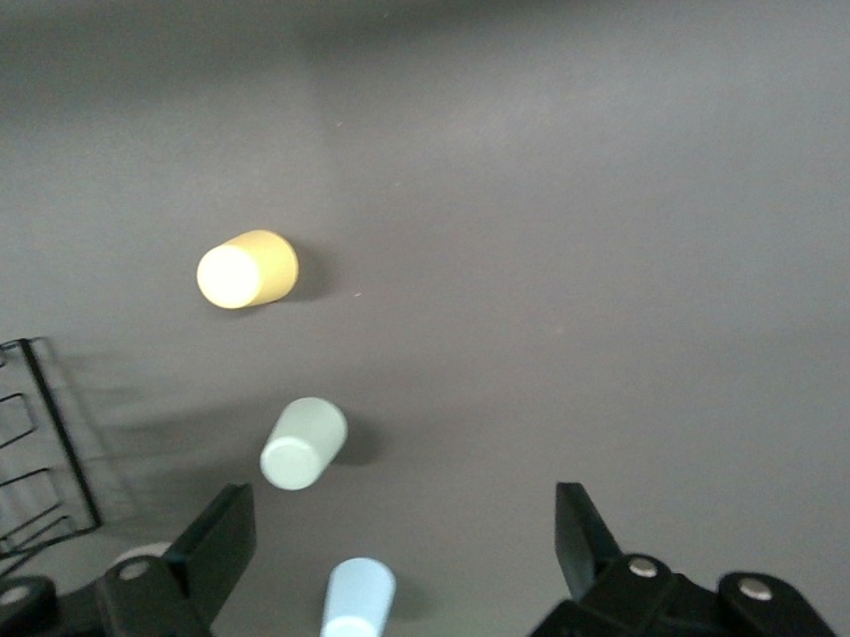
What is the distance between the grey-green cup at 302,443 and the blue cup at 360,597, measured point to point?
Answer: Looks like 19.7 cm.
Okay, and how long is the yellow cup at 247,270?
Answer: Estimated 10.6 cm.
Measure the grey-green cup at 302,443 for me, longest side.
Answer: Roughly 10.5 cm.
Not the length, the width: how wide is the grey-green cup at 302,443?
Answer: Just about 6.7 cm.
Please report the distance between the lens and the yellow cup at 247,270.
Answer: The yellow cup at 247,270 sits about 45.4 cm away.
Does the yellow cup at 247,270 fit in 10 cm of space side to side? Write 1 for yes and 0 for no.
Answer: 1
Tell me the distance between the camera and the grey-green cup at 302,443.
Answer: About 49.2 cm from the camera.
